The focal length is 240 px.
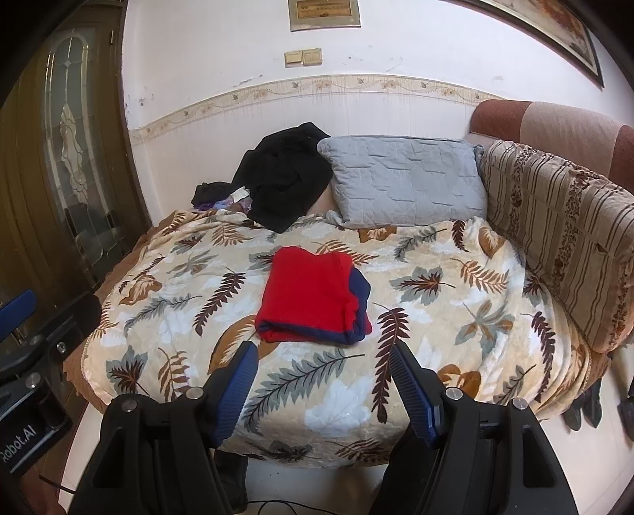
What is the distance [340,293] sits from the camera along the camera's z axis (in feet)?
1.385

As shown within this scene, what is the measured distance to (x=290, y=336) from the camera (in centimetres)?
40.5

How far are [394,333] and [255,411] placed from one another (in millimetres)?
267

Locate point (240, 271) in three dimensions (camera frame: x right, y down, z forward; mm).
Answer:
(-207, -19, 600)

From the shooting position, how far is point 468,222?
27.10 inches

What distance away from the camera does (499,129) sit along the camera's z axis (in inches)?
24.65

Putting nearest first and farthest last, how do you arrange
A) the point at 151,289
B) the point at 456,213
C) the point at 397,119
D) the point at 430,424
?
the point at 430,424 < the point at 151,289 < the point at 456,213 < the point at 397,119

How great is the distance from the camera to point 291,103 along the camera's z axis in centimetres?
89.8

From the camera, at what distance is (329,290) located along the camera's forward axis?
0.439 metres

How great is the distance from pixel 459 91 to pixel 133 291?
153.0 centimetres

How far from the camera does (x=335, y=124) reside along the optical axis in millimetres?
949

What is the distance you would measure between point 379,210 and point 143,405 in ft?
2.388

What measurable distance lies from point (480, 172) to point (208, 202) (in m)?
1.154

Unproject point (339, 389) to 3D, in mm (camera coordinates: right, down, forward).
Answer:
(27, 164, 337)

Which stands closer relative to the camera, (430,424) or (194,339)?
(430,424)

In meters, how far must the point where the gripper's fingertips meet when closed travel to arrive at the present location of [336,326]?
0.257

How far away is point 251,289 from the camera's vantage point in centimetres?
54.1

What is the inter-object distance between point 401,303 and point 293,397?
28.0 centimetres

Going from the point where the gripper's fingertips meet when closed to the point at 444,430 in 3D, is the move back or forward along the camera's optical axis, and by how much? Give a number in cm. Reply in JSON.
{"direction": "back", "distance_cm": 6.6}

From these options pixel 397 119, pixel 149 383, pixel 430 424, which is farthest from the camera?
pixel 397 119

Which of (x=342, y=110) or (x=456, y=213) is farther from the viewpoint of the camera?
(x=342, y=110)

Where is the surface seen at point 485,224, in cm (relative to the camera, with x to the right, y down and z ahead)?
(54.5, -18.4, 66.4)

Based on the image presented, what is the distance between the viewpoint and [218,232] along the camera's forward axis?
0.776 meters

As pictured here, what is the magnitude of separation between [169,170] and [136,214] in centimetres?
32.2

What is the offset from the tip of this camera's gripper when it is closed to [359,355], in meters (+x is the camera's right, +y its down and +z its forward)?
(0.060, 0.086, 0.247)

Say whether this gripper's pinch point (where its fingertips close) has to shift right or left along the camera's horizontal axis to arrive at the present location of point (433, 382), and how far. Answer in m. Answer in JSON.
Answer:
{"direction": "right", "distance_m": 0.044}
